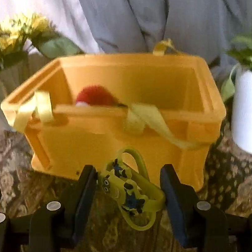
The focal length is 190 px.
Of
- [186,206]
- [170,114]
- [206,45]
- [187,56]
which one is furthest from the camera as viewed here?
[206,45]

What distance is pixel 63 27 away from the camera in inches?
15.95

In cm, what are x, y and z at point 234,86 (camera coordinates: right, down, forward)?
(18.5, -6.6, 28.4)

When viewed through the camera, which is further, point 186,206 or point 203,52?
point 203,52

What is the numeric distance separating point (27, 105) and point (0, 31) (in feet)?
0.780

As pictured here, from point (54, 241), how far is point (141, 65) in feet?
1.046

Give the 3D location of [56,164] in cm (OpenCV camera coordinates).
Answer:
(-11.6, 6.6, 30.4)

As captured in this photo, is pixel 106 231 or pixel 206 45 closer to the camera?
pixel 106 231

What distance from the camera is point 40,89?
302mm

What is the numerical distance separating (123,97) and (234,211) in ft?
0.948

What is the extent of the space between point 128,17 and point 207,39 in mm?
172

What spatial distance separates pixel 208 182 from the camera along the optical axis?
10.63 inches

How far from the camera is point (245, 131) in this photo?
0.294 m

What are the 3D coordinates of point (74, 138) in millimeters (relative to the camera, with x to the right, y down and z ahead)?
(-68, 16, 246)

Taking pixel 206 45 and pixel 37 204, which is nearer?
pixel 37 204

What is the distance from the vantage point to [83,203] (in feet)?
0.276

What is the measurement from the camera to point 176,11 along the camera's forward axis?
0.992 feet

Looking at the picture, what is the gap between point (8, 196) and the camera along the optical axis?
274 mm

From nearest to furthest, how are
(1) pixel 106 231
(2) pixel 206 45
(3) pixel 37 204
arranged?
(1) pixel 106 231 < (3) pixel 37 204 < (2) pixel 206 45

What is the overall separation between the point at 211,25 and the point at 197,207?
35.9 cm

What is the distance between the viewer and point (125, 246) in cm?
21.1

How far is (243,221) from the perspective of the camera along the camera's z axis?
0.067 meters

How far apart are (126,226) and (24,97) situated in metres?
0.243
